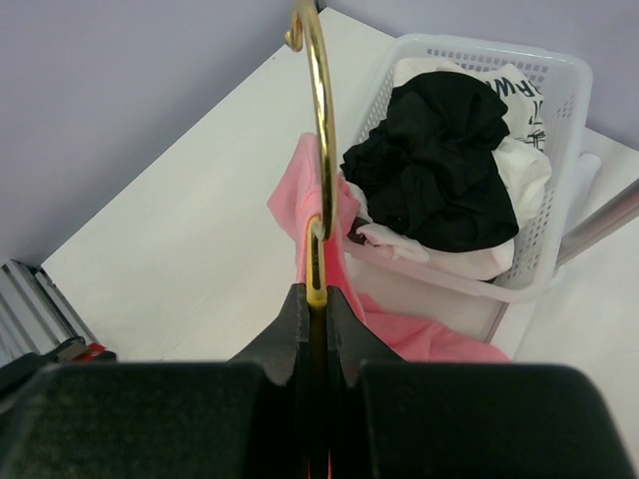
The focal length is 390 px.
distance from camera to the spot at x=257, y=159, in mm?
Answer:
Roughly 643 millimetres.
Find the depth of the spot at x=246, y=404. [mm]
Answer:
About 33 millimetres from the camera.
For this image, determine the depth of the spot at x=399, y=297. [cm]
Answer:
It's roughly 51.5 centimetres from the lens.
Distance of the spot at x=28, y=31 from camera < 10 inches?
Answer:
No.
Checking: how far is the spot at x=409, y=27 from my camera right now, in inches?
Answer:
About 26.3 inches.
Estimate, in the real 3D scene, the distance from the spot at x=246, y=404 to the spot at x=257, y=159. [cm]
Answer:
Best guess: 63.7 centimetres.
